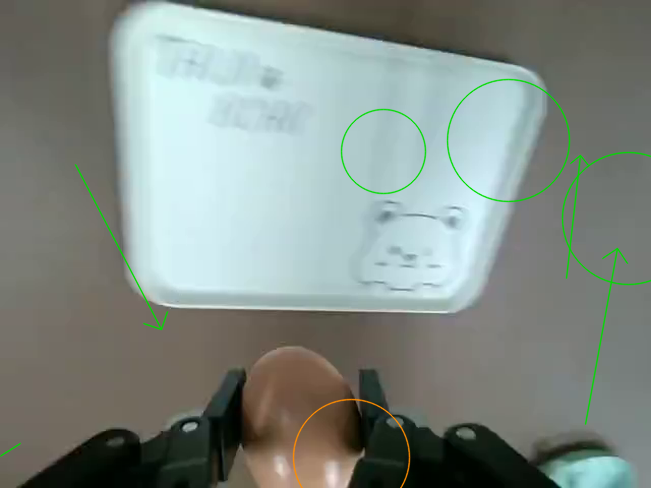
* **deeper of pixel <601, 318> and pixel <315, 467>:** pixel <601, 318>
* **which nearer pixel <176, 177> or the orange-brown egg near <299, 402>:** orange-brown egg near <299, 402>
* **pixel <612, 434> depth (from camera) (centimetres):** 54.3
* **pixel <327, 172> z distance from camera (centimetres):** 31.3
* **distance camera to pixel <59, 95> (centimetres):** 26.1
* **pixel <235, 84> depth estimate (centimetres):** 27.3
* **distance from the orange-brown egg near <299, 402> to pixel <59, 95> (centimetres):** 26.3
